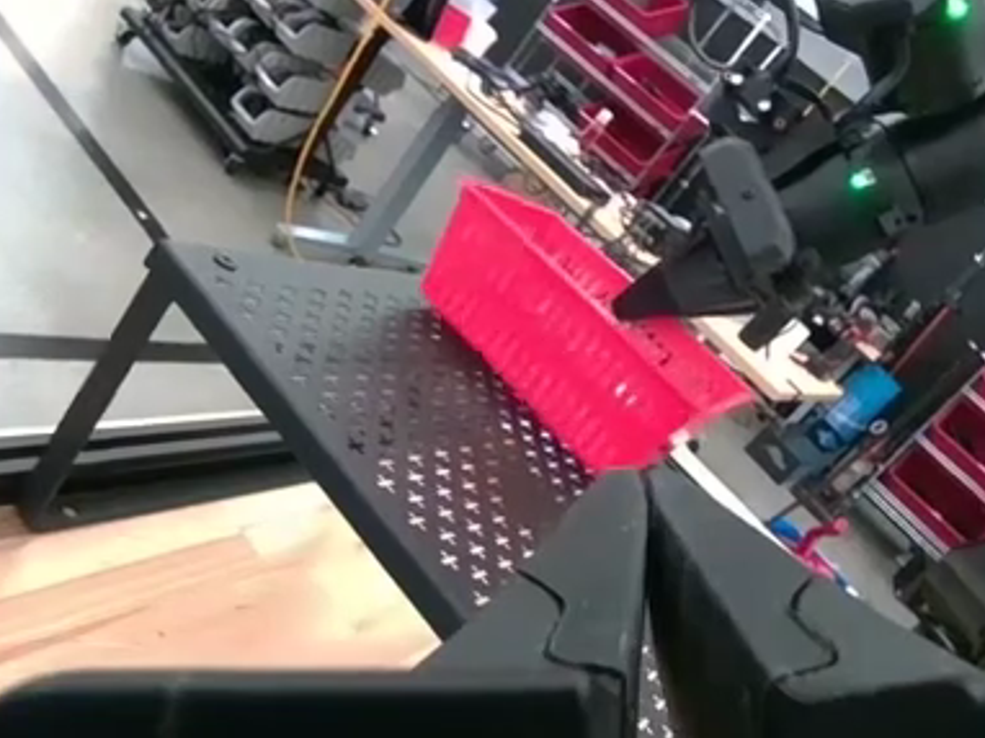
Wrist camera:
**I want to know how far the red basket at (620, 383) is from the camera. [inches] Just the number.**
14.3

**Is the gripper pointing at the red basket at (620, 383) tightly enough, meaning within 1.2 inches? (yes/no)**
No

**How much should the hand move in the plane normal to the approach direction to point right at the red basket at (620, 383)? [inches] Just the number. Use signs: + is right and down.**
0.4, 2.9

